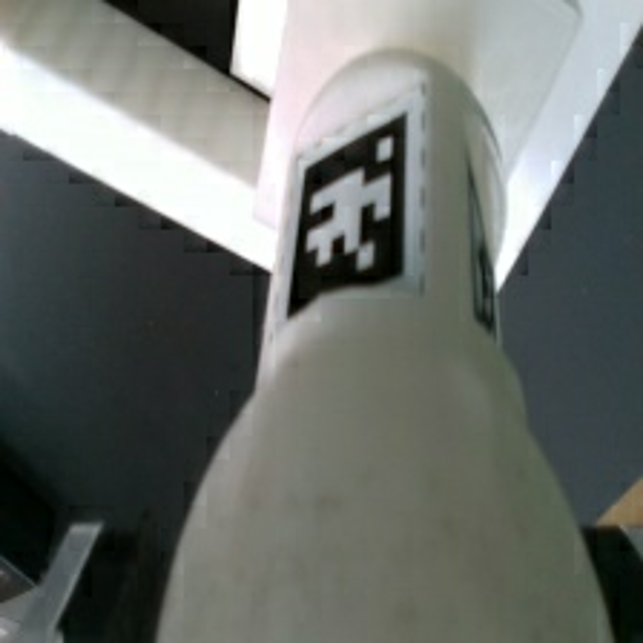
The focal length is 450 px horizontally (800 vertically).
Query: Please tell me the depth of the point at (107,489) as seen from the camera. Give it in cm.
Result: ~30.7 centimetres
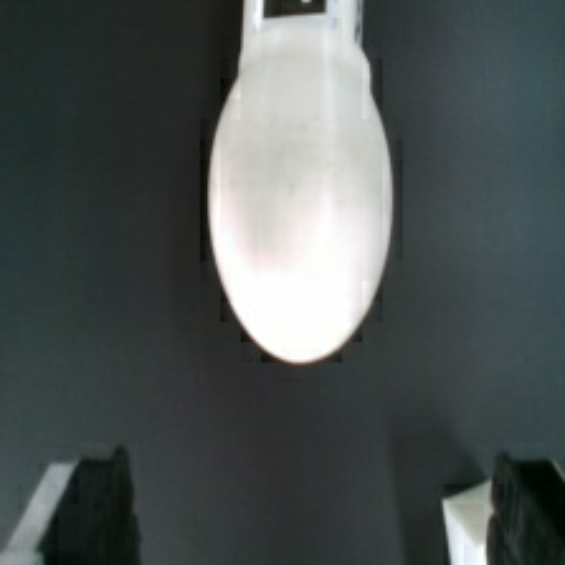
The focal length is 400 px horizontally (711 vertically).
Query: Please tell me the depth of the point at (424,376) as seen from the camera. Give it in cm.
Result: ~16.7 centimetres
